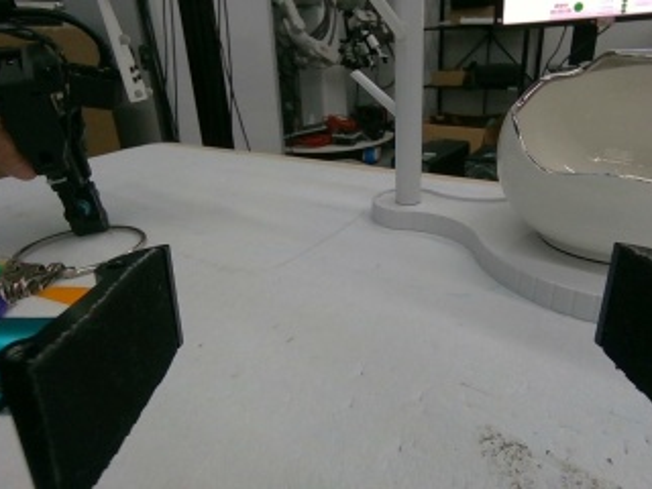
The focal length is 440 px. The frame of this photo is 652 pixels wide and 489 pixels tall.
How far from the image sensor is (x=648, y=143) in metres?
0.265

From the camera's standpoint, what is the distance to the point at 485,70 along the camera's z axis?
2.740 metres

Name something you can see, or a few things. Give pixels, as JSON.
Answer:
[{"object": "ring", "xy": [127, 237]}, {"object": "bowl", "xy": [642, 174]}]

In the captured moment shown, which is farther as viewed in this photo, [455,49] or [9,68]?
[455,49]

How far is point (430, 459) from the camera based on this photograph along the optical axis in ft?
0.496

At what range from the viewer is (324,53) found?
280.5 centimetres

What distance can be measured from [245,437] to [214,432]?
0.041 ft

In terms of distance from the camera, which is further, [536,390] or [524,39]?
[524,39]

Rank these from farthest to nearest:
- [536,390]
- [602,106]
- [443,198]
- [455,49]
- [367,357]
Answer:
[455,49] > [443,198] > [602,106] > [367,357] > [536,390]

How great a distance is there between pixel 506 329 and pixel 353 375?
8.0 cm

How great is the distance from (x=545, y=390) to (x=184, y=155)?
55.2 cm

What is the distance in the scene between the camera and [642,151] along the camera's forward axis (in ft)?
0.883

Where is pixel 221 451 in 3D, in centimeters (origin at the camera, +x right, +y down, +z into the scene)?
(-3.8, 7.5, 16.1)

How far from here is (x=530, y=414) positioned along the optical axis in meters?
0.165

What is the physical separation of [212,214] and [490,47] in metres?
3.159

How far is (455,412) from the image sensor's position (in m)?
0.169

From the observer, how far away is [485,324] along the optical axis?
0.218 m

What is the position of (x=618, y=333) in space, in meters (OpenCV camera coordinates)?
(0.060, 0.018, 0.088)
